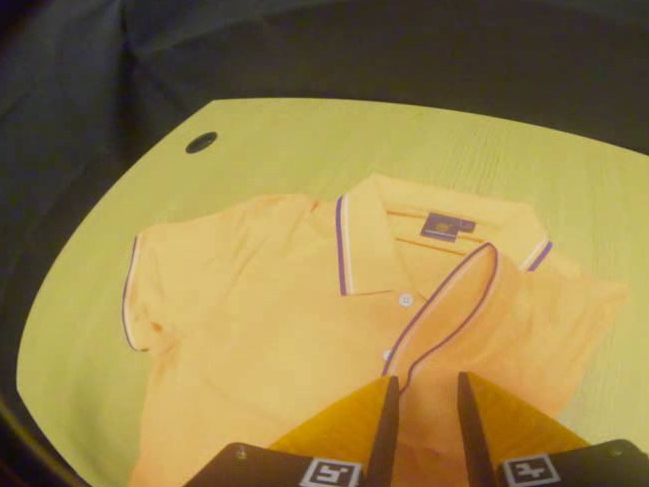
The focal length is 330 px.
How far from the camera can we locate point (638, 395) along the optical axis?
105 millimetres

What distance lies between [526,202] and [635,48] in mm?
252

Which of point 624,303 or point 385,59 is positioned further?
point 385,59

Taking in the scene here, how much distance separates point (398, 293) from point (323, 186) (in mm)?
155

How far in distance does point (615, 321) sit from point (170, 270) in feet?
1.239

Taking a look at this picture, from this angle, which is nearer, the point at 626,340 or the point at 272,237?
the point at 626,340

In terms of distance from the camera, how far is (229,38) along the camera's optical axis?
0.449m

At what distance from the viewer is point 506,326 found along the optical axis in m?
0.165

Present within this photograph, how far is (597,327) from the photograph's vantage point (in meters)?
0.141

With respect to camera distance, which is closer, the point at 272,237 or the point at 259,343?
the point at 259,343

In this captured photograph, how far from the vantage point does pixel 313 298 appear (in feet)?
0.744

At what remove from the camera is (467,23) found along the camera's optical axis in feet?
0.839

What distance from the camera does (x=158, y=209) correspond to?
0.372 metres

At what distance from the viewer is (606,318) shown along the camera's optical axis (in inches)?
5.58

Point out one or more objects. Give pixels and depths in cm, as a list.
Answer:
- orange polo shirt (263,344): 21.3 cm

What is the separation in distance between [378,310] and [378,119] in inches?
11.66

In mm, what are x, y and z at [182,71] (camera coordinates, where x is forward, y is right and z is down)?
(585, -368, -426)

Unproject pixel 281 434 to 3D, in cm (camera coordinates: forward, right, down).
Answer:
(16.7, -3.8, 13.2)
